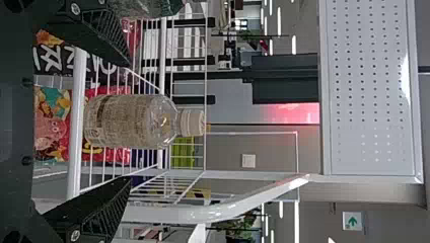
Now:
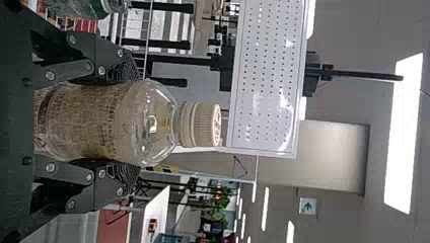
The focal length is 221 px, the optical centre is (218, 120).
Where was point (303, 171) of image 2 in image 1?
[349, 184]
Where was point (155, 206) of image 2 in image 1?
[195, 238]
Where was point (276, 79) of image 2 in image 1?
[380, 79]
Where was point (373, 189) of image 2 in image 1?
out of view
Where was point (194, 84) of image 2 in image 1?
[218, 100]
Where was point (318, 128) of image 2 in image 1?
hidden
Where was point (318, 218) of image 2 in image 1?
[367, 233]
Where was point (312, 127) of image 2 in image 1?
hidden
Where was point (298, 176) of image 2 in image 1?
[344, 190]
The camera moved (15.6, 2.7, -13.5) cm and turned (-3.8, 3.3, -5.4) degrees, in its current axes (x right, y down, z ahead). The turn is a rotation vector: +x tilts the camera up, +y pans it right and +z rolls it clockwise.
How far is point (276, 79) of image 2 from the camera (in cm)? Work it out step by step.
Match in image 1: (380, 79)
Lens distortion: small
Without the rotation = (380, 79) rotated by (3.8, -3.3, 5.4) degrees = (367, 80)
Shift in x = 367 - 276 = 91 px
Pixels from centre = 367 - 218 = 149 px
Depth = (focal length × move right - pixels from centre × move ahead) / shift = (221 × 15.6 - 149 × (-13.5)) / 91 = (3447.6 - (-2011.5)) / 91 = 5459.1 / 91 = 60.0 cm
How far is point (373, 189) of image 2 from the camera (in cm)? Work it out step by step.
Match in image 1: out of view, so can't triangulate
Depth ≈ 199.9 cm
